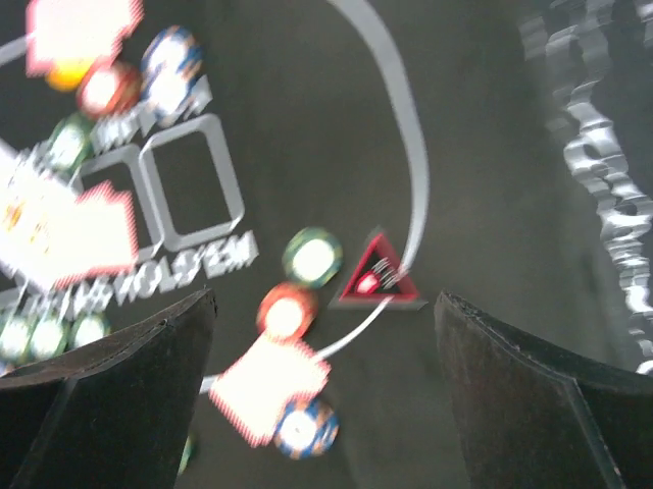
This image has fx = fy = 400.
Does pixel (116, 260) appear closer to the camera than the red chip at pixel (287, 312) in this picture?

No

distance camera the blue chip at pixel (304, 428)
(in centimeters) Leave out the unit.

31.5

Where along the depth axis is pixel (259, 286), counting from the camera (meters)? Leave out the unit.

0.335

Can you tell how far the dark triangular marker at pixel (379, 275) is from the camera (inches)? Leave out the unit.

12.1

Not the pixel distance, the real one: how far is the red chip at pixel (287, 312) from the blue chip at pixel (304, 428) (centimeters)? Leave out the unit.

9.4

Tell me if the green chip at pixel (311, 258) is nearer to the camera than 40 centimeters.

Yes

